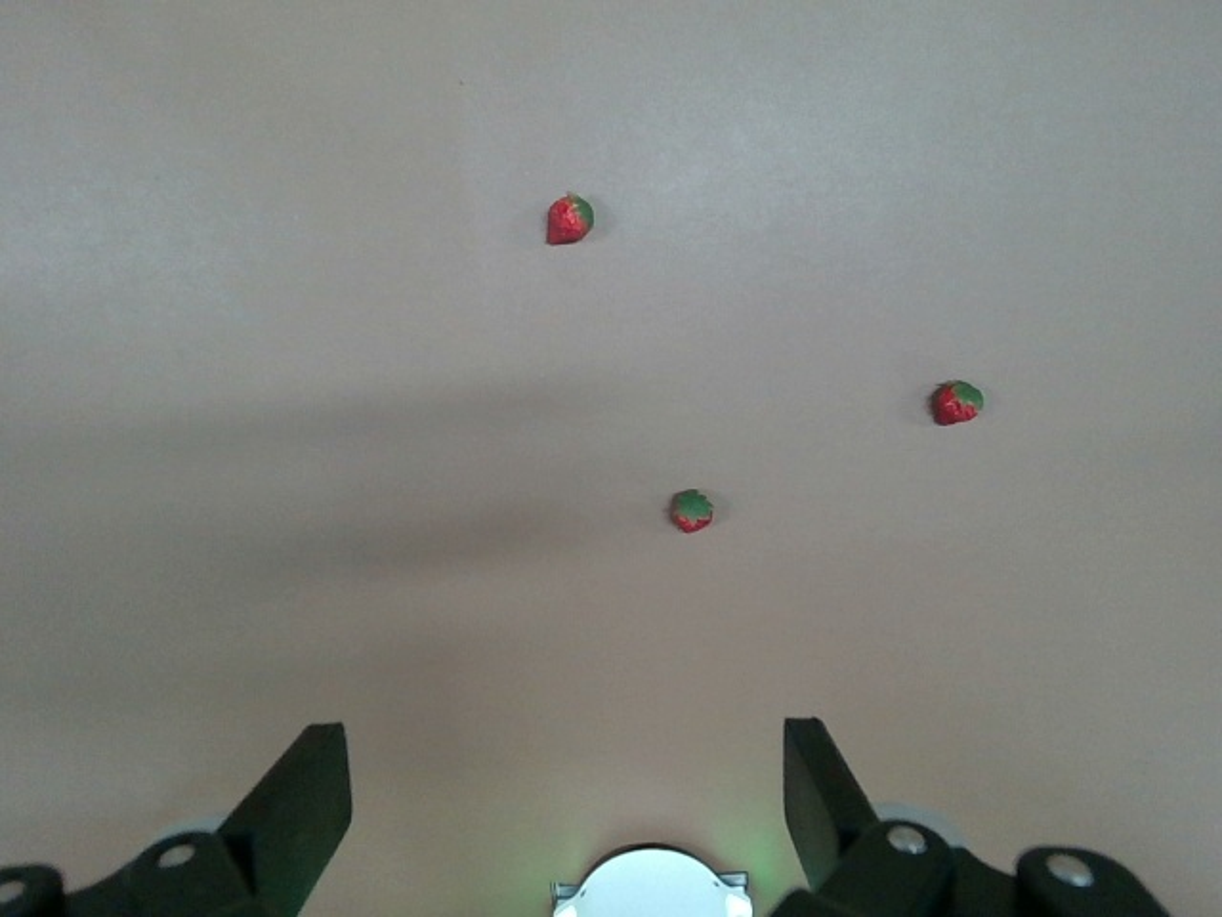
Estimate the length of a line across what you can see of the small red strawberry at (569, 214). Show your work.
Physical span: about 3.5 cm
Opposite edges: (569, 193), (569, 243)
Span in pixels = 243 - 193 = 50 px
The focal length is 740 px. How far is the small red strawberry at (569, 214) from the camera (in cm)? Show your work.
Depth = focal length * physical span / span in pixels = 740 * 3.5 / 50 = 51.8 cm
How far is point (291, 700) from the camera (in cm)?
66.5
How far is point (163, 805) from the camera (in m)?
0.70
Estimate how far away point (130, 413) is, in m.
0.59
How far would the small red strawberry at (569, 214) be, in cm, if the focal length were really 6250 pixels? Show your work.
Depth = focal length * physical span / span in pixels = 6250 * 3.5 / 50 = 437.5 cm
